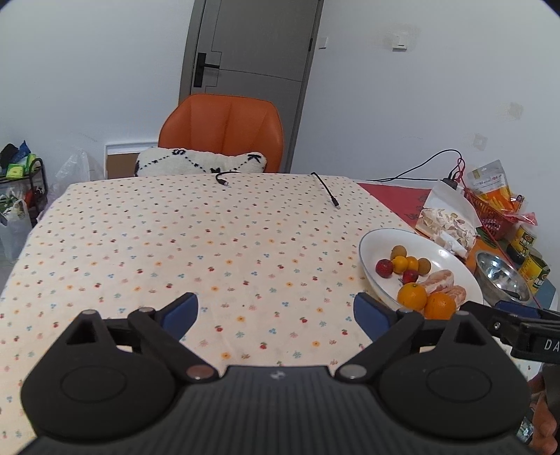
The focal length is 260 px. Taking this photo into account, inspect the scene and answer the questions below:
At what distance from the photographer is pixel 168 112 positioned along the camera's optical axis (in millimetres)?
1457

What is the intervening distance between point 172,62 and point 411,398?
70.77 inches

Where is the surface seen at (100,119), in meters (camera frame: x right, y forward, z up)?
(-1.139, 1.265, 0.737)

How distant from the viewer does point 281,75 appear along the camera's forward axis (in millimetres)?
1589

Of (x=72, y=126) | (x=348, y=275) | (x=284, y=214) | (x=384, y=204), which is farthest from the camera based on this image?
(x=72, y=126)

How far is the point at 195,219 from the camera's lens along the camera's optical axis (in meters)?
0.398

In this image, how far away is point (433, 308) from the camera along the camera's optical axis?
0.262 meters

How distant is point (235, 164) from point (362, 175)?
0.746 meters

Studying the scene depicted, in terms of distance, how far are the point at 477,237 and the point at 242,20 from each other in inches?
68.84

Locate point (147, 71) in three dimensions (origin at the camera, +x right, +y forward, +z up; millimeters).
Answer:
(-810, 1246, 1012)

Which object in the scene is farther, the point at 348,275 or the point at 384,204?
the point at 384,204

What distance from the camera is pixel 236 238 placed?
1.231 feet

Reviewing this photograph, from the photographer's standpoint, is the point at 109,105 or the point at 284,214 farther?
the point at 109,105

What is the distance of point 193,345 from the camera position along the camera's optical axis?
0.708ft

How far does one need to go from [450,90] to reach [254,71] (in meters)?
1.248

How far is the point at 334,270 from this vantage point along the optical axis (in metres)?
0.349

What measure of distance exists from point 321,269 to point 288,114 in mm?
1709

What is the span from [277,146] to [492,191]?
2.537 ft

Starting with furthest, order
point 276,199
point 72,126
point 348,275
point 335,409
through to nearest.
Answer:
point 72,126 > point 276,199 > point 348,275 > point 335,409

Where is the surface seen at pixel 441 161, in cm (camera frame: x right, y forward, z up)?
(65.7, 86.7, 29.2)

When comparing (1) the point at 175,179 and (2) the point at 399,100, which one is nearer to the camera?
(1) the point at 175,179

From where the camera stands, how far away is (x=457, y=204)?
443 mm

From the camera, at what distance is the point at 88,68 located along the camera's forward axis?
40.91 inches
